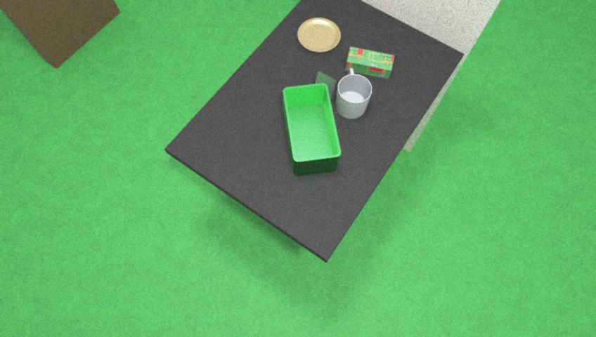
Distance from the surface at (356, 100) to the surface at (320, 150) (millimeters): 195 millimeters
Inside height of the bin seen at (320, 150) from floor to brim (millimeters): 91 millimeters
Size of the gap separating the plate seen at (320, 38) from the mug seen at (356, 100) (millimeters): 119 millimeters
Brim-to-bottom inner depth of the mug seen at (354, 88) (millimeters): 80 millimeters
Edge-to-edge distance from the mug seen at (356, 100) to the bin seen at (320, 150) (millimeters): 29 millimeters
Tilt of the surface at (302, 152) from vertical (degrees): 90°
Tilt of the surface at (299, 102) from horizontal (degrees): 89°
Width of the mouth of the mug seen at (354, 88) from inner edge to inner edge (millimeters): 90 millimeters
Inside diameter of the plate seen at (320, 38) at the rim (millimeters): 127 millimeters
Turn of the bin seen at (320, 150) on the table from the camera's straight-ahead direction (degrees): 10°
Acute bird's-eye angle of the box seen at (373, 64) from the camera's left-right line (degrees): 13°
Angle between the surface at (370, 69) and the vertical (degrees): 1°
